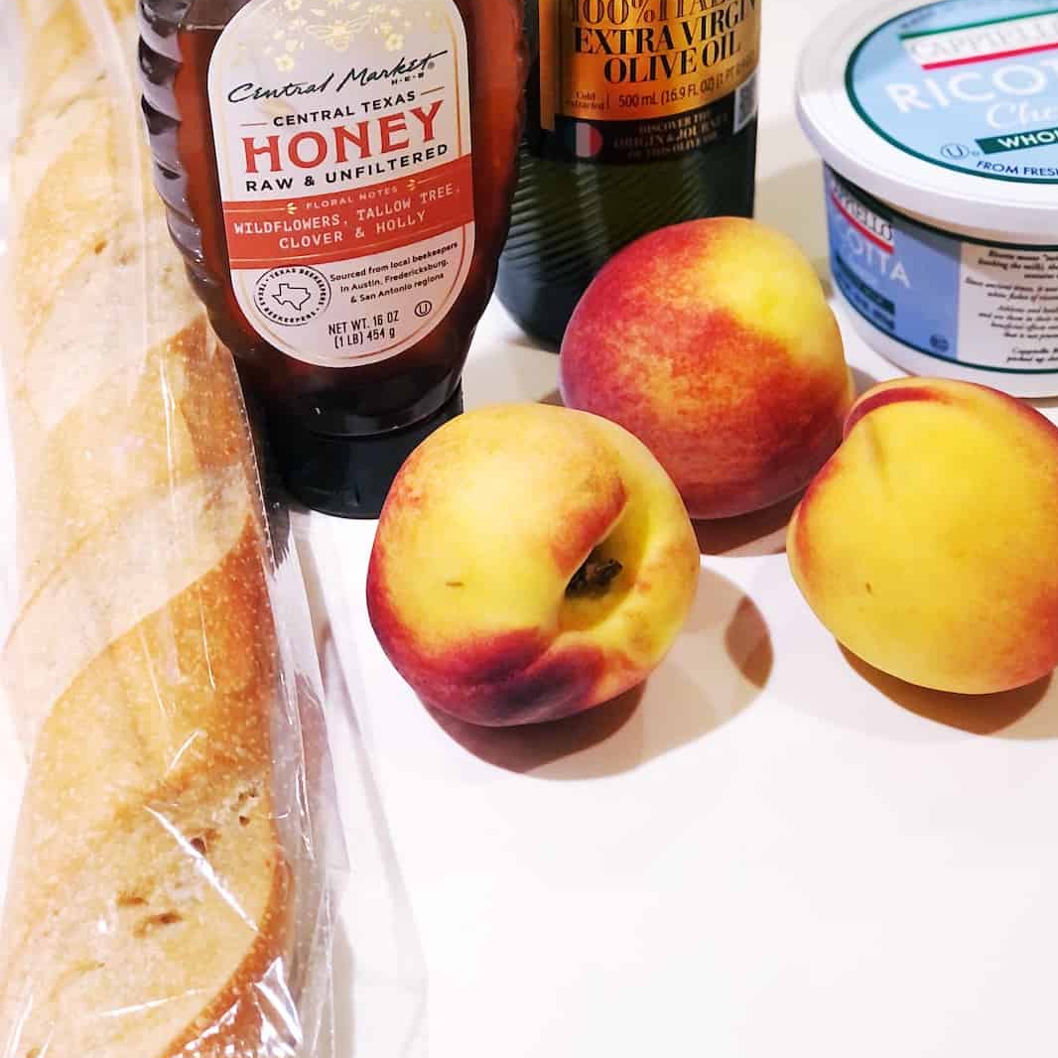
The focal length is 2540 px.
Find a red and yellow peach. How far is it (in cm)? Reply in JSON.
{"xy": [529, 566], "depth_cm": 51.6}
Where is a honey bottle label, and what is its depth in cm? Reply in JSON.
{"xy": [345, 160], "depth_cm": 54.8}
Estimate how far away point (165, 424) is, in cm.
57.2
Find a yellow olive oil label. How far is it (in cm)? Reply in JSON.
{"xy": [650, 15], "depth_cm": 59.0}
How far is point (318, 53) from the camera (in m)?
0.535
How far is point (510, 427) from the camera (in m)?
0.535
